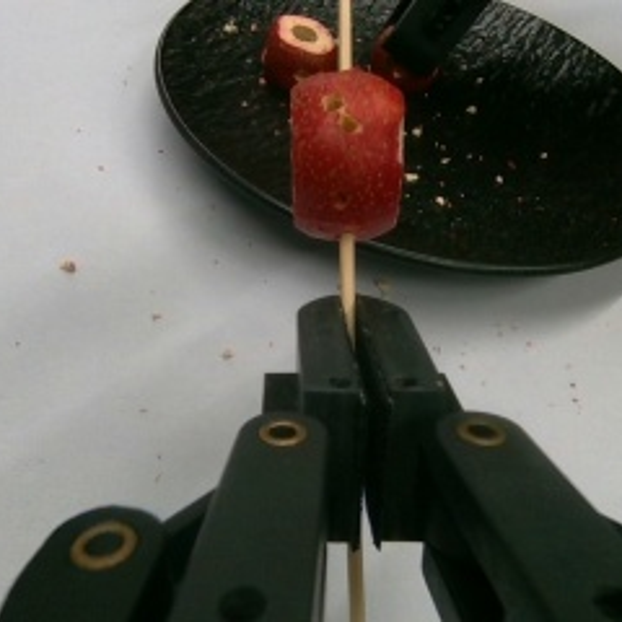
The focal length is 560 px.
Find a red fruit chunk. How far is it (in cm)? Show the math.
Position in the image: (345, 102)
Edge pixels: (347, 71), (347, 231)
Apparent span = 231 - 71 = 160 px
True span ~ 2.7 cm
Distance from the camera = focal length * true span / apparent span = 560 * 2.7 / 160 = 9.4 cm
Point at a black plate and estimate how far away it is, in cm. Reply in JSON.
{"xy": [545, 159], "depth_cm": 22.4}
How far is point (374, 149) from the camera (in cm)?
9.3
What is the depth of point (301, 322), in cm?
9.9
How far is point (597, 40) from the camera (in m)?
0.33
